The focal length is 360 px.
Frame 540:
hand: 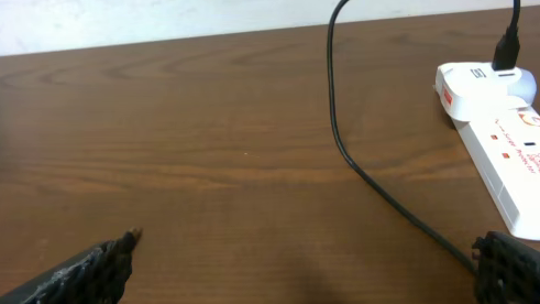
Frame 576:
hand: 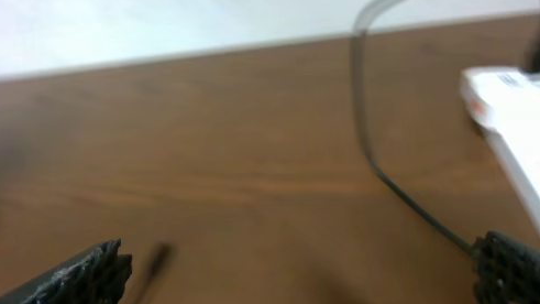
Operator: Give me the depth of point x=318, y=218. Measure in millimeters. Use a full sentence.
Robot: Measured from the camera, point x=318, y=218 is 288mm away.
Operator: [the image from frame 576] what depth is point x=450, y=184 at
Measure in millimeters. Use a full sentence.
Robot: The image puts point x=450, y=184 at a depth of 283mm.
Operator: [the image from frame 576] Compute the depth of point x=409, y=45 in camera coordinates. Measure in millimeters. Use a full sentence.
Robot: Measured from the camera, point x=409, y=45 is 487mm away.
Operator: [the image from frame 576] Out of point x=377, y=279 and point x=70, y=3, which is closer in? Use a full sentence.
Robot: In the comparison between point x=377, y=279 and point x=70, y=3, the closer to the camera is point x=377, y=279.
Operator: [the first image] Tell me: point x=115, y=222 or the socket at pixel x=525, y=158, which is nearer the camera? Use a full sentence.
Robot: In the depth comparison of point x=115, y=222 and the socket at pixel x=525, y=158, the closer one is the socket at pixel x=525, y=158.
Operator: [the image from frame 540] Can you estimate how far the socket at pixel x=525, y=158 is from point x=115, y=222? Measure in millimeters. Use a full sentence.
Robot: Measured in 3D, the distance from point x=115, y=222 to the socket at pixel x=525, y=158 is 324mm.
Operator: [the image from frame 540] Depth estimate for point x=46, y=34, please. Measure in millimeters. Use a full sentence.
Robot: Point x=46, y=34 has a depth from the camera of 622mm.
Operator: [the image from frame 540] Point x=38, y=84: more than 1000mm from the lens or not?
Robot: no
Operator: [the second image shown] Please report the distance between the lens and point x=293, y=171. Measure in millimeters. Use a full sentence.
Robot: Point x=293, y=171 has a depth from the camera of 338mm.
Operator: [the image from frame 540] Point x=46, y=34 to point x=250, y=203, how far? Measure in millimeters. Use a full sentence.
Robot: As the crow flies, point x=46, y=34 to point x=250, y=203 is 545mm.
